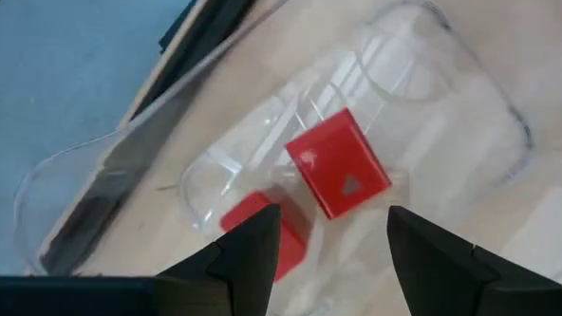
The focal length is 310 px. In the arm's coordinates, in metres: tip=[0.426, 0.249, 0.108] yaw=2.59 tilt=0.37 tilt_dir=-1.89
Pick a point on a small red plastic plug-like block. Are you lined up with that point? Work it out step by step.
Small red plastic plug-like block: at (332, 155)
Spot straight below the gripper: (333, 197)
Gap right in the image ≈ 0.000 m
Gap up in the image ≈ 0.026 m
Image right, in the arm's axes = (cos(yaw), sin(yaw)) = (cos(2.59), sin(2.59)) = (-0.852, 0.524)
Image up, in the arm's axes = (-sin(yaw), cos(yaw)) = (-0.524, -0.852)
Move = gap right · image right + gap up · image up = 0.000 · (-0.852, 0.524) + 0.026 · (-0.524, -0.852) = (-0.014, -0.022) m
New position = tip + move = (0.426, 0.249) + (-0.014, -0.022) = (0.412, 0.227) m
Distance to move = √((-0.014)² + (-0.022)²) = 0.026 m
Lined up (within 0.02 m)? 0.026 ≥ 0.02, so no
